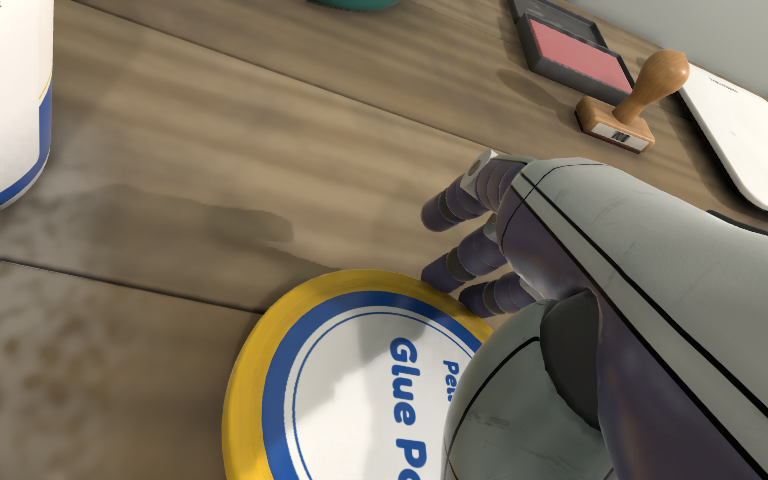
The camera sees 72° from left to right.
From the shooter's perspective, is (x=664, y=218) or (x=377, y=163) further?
(x=377, y=163)

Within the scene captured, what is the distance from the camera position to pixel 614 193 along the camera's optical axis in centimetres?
9.5

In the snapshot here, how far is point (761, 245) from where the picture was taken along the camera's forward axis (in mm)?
68

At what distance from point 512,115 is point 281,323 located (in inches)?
10.61

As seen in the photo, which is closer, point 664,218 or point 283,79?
point 664,218

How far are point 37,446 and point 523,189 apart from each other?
150 millimetres

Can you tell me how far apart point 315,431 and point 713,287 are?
0.392 ft

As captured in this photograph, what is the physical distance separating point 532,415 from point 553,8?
0.550m

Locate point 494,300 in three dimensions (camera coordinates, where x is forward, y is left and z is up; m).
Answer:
(0.198, -0.041, -0.023)

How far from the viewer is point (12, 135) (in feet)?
0.546

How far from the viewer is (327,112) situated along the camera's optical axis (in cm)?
29.5

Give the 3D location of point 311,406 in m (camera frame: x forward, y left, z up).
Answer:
(0.158, 0.022, -0.050)

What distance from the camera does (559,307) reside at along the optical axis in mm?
85

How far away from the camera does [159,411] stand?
0.169 metres

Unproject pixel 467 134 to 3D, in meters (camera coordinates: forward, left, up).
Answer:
(0.340, -0.054, 0.068)

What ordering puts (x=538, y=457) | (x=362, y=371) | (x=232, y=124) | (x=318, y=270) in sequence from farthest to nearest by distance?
(x=232, y=124) > (x=318, y=270) > (x=362, y=371) > (x=538, y=457)

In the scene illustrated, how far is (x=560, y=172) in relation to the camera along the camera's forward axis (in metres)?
0.111

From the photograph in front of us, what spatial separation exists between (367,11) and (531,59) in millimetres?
143

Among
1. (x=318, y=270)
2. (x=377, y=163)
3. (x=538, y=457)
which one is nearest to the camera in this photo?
(x=538, y=457)

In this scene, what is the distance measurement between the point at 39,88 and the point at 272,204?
0.097 metres

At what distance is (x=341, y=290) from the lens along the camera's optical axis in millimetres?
191

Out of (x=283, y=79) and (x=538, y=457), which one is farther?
(x=283, y=79)

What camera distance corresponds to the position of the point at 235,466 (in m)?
0.138
